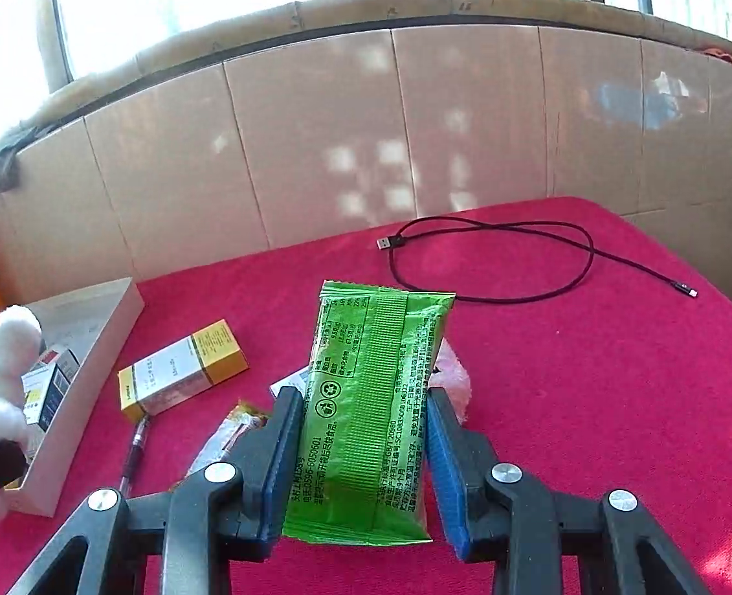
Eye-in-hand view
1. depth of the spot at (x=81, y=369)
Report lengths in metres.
0.294m.
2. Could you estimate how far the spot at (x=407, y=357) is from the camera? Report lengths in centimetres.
12.2cm.
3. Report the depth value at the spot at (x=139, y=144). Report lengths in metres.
0.413m.
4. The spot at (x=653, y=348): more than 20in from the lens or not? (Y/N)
N.
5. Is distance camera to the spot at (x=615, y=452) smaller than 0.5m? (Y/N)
Y.
